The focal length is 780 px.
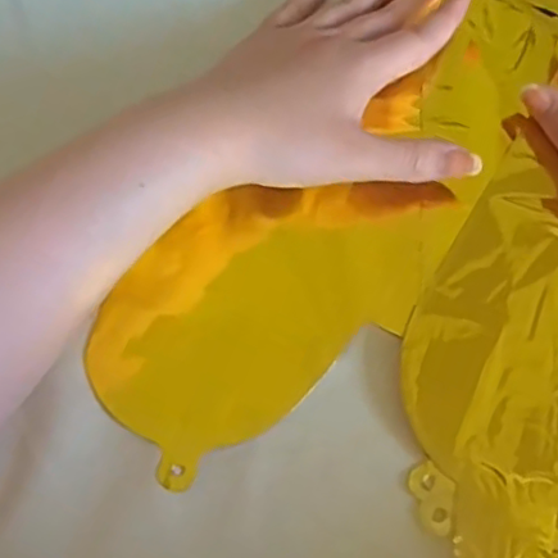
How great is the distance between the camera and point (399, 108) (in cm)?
40.8

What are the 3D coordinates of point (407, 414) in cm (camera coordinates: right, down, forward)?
(5.6, 5.8, 33.5)

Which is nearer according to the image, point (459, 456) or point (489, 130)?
point (459, 456)

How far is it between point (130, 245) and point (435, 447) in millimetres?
155

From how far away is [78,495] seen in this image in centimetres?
32.8

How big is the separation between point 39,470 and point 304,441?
10.9 centimetres

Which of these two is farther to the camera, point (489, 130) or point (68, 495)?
point (489, 130)

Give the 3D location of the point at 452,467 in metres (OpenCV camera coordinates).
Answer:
(0.073, 0.079, 0.327)

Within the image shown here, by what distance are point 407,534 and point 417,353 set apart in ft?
0.245

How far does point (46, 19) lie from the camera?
0.430m

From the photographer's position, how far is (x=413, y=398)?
33.7 cm

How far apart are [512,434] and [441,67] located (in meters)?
0.196

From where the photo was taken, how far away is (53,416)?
336 mm

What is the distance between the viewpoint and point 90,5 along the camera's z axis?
432 mm

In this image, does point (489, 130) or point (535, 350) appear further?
point (489, 130)

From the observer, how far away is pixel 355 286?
363 millimetres

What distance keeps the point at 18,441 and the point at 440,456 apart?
176 millimetres

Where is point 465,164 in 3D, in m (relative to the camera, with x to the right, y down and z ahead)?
(0.086, -0.053, 0.353)

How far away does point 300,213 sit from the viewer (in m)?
0.384

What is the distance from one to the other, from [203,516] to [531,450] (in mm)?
139

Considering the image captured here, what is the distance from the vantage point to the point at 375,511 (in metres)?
0.327
